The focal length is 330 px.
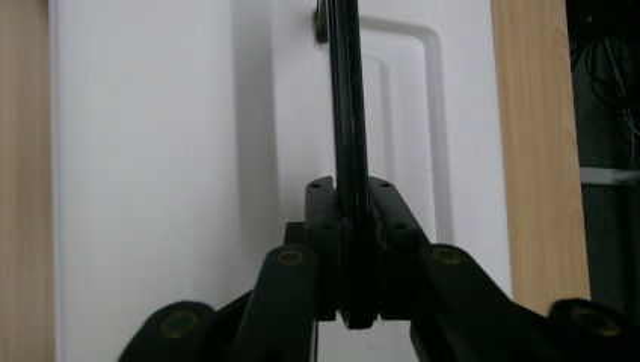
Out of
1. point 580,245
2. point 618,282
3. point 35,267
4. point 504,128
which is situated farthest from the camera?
point 618,282

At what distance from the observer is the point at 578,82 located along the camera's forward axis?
1296mm

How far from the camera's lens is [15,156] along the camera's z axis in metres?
0.207

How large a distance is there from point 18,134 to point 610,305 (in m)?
1.813

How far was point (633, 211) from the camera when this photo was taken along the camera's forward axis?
1.368 meters

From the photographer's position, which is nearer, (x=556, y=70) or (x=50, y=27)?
(x=50, y=27)

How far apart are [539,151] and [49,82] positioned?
44.6cm

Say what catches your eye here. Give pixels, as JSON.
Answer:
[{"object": "black handle", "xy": [346, 113]}]

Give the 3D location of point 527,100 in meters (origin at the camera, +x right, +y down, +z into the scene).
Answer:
(0.228, -0.088, 0.357)

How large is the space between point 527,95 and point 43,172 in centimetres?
44.2

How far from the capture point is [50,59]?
21.2cm

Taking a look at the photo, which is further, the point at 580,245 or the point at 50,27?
the point at 580,245

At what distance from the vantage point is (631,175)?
1.258m

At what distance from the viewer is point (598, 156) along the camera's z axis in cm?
130.9

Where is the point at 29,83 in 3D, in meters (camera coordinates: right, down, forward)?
(-0.187, -0.063, 0.210)

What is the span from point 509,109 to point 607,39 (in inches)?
57.94

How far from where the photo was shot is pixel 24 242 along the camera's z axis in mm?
207

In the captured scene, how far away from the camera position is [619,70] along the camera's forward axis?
4.378 ft
